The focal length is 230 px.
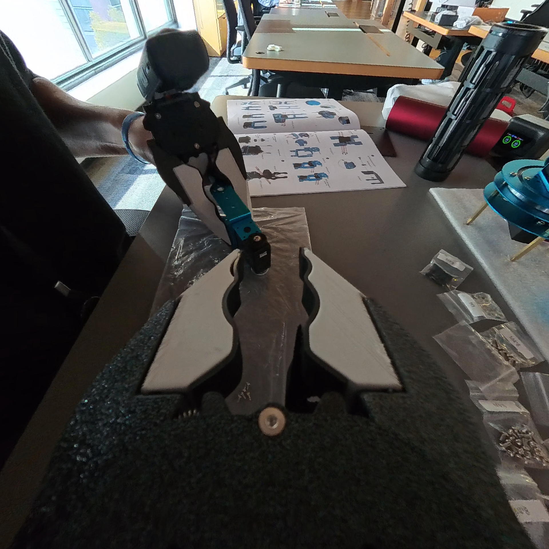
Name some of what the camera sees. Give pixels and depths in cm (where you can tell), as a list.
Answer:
- open instruction booklet [312, 148]: 44.8 cm
- clear plastic bag [276, 297]
- bracket [230, 208]: 25.3 cm
- black block [258, 252]: 23.0 cm
- black cylinder [481, 104]: 31.1 cm
- red roll [431, 121]

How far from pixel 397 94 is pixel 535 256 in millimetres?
431

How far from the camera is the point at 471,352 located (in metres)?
0.215

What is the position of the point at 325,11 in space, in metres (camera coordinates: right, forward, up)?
(0.393, 1.786, 2.036)

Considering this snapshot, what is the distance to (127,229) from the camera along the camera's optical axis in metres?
0.463

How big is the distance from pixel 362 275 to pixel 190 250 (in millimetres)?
211

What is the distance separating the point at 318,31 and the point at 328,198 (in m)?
1.457

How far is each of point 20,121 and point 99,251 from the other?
131 millimetres

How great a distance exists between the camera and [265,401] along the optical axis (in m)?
0.190

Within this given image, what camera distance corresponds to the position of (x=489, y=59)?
0.935 feet

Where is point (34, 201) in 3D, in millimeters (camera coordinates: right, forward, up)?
(-223, 214, 68)

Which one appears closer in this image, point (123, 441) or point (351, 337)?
point (123, 441)

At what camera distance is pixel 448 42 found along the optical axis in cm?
191.7

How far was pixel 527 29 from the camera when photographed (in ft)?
0.850

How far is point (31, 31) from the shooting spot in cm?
160.1

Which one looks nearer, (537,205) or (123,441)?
(123,441)

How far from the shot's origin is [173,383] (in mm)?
63

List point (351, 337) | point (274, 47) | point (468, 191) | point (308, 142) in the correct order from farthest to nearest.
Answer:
point (274, 47) → point (308, 142) → point (468, 191) → point (351, 337)
